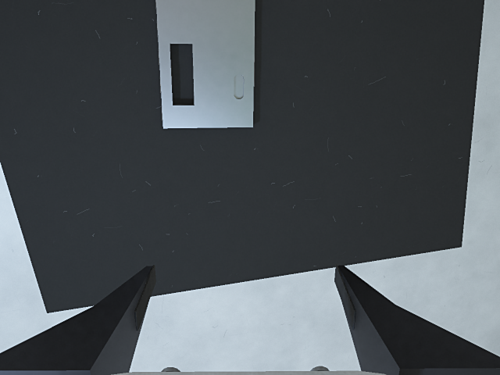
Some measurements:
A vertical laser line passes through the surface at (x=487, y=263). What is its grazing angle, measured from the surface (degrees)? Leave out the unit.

90

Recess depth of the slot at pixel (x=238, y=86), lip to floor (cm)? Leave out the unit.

0.3

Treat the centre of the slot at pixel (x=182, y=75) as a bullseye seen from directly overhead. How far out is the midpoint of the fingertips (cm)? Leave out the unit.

6.7

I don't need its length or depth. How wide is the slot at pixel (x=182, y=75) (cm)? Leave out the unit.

2.2

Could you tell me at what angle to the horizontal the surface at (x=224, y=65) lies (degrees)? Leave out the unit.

0

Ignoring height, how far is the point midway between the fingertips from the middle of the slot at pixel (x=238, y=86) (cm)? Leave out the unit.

5.9

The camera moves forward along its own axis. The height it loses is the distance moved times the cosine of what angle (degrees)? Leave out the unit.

21

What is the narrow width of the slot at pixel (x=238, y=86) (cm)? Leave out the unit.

1.1

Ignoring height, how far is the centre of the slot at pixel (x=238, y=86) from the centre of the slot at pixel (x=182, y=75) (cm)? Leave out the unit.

5.9

